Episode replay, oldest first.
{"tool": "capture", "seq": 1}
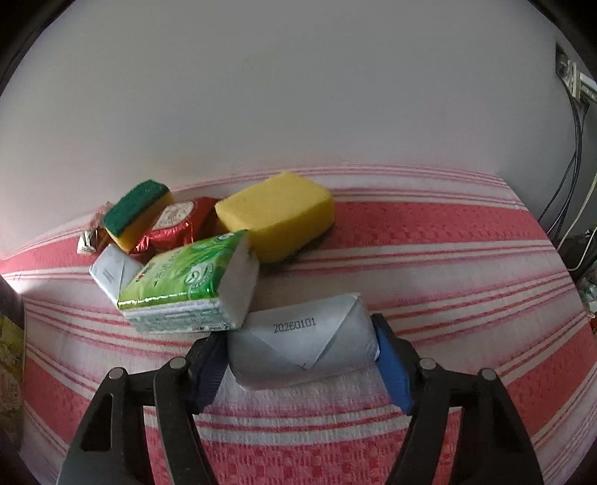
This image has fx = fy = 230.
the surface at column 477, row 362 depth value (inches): 3.9
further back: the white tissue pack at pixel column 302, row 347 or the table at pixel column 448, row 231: table
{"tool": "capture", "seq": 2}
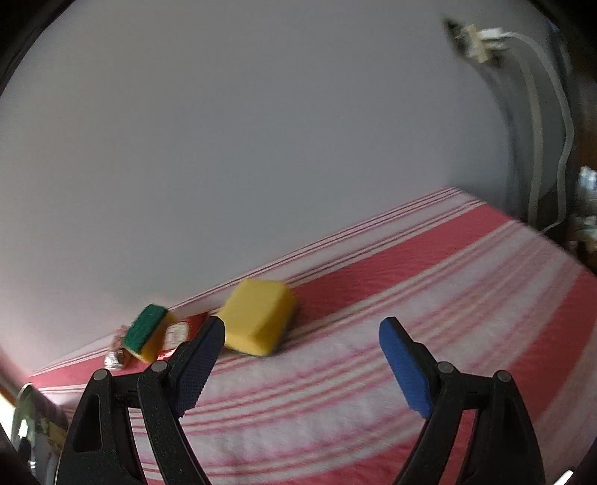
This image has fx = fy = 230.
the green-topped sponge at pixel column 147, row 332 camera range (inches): 7.5
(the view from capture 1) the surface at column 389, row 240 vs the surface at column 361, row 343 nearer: surface at column 361, row 343
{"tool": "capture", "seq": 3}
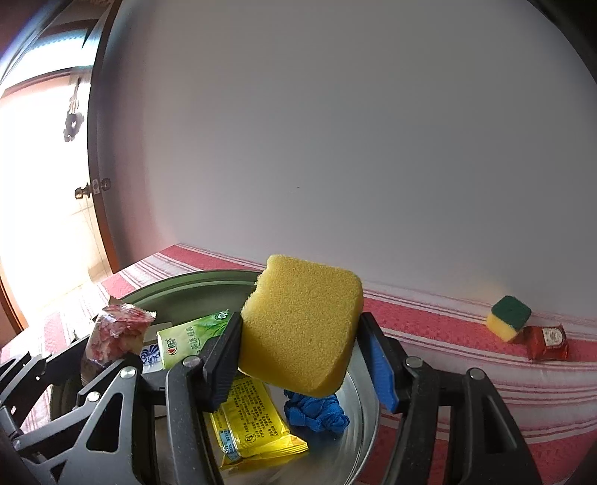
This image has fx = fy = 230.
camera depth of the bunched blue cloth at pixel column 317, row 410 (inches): 6.0
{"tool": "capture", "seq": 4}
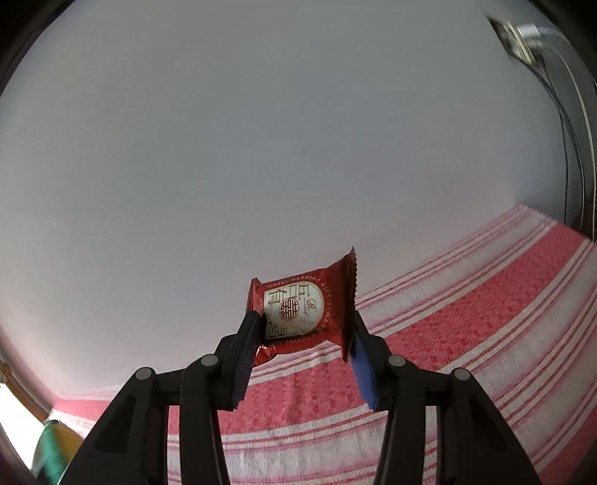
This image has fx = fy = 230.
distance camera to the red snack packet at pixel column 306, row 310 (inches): 4.1
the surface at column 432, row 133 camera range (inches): 8.5
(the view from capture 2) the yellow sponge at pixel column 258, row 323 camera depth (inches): 6.4
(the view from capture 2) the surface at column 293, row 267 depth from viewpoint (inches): 9.9
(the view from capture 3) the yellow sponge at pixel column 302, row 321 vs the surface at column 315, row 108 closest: yellow sponge at pixel column 302, row 321
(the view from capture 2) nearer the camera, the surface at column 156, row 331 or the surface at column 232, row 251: surface at column 156, row 331
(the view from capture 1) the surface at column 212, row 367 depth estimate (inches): 3.2
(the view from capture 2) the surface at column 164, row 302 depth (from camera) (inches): 10.9
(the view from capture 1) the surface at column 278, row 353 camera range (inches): 3.6
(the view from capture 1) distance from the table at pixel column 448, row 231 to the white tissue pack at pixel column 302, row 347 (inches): 6.1
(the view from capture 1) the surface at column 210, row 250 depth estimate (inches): 4.2
